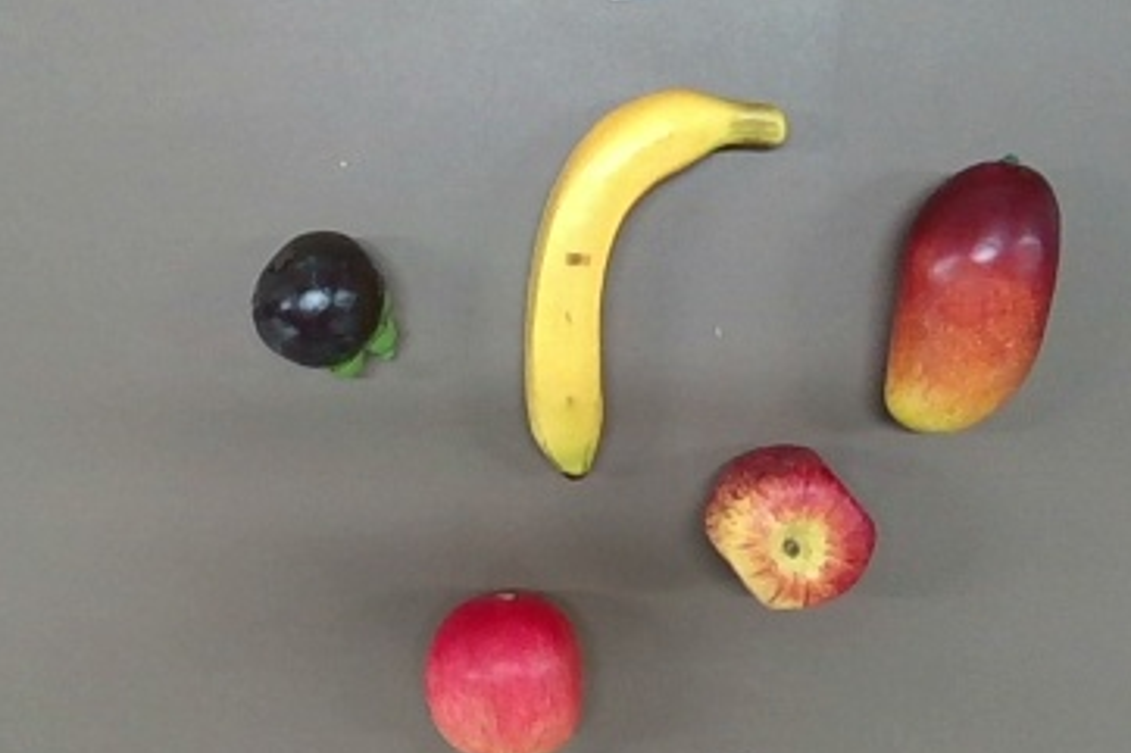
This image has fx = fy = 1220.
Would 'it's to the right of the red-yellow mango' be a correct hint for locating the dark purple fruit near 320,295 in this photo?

no

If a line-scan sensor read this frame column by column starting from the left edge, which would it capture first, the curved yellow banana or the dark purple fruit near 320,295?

the dark purple fruit

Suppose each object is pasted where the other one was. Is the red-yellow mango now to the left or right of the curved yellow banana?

left

